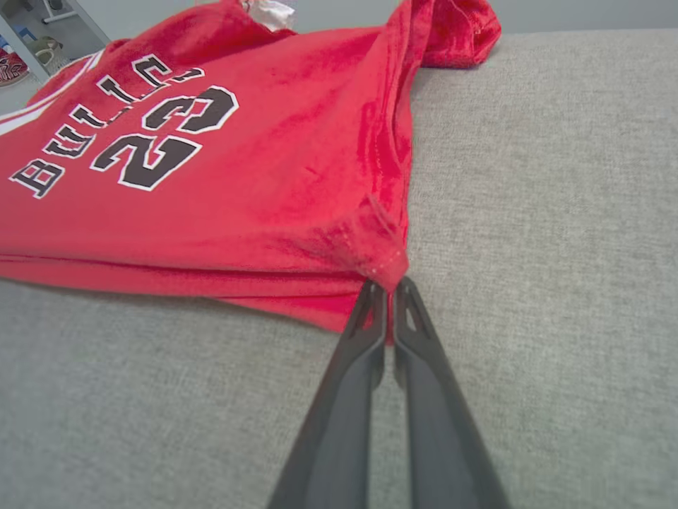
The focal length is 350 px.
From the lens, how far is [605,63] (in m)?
0.18

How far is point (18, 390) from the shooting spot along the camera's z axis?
18.6cm

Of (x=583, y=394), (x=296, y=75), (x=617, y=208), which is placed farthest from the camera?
(x=296, y=75)

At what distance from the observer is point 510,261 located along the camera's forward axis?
135 millimetres

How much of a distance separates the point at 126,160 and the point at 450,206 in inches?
8.38

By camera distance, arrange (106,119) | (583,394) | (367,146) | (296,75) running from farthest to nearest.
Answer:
1. (106,119)
2. (296,75)
3. (367,146)
4. (583,394)

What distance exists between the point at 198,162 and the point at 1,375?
155 mm

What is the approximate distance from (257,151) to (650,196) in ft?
0.64

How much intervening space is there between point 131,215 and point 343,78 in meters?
0.15

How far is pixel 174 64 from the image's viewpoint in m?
0.30

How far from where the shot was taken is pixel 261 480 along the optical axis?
0.13 meters

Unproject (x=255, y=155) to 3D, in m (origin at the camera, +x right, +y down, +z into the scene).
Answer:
(-0.047, -0.056, 0.203)

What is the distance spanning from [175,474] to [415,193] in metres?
0.15

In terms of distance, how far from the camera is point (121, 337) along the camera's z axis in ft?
0.58

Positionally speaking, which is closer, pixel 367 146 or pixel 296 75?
pixel 367 146

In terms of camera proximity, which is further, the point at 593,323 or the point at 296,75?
the point at 296,75

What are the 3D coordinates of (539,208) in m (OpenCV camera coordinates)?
(0.088, -0.020, 0.142)

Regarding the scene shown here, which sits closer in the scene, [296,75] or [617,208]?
[617,208]

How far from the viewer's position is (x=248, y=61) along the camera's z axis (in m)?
0.27

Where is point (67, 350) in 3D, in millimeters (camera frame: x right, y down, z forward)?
(-137, 49, 186)

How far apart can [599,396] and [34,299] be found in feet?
0.93

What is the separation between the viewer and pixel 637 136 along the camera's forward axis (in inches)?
5.75

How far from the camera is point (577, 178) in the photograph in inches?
5.66
